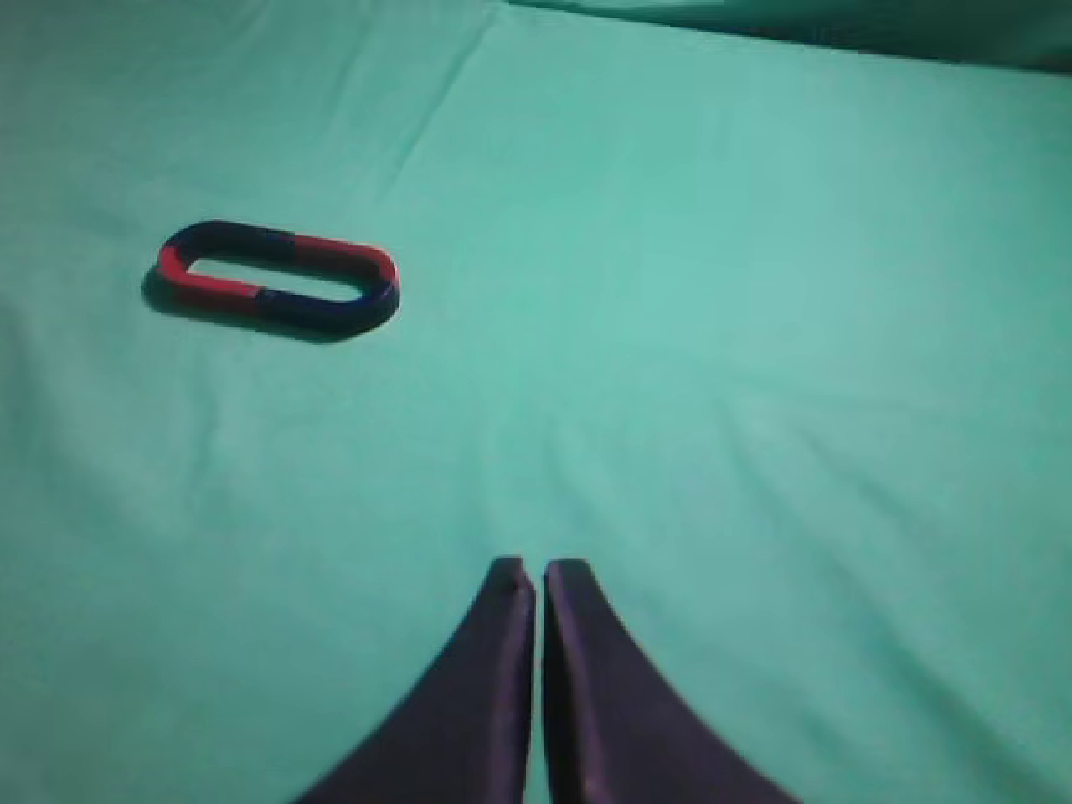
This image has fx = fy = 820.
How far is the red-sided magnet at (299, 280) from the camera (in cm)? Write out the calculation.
True span ≈ 16.6 cm
Endpoints: (160, 257), (400, 298)
Apparent span = √((400 - 160)² + (298 - 257)²) = 243 px
Distance from the camera = focal length · true span / apparent span = 820 · 16.6 / 243 = 56.0 cm
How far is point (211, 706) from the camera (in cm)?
39.1
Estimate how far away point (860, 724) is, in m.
0.376
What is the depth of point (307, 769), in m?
0.372
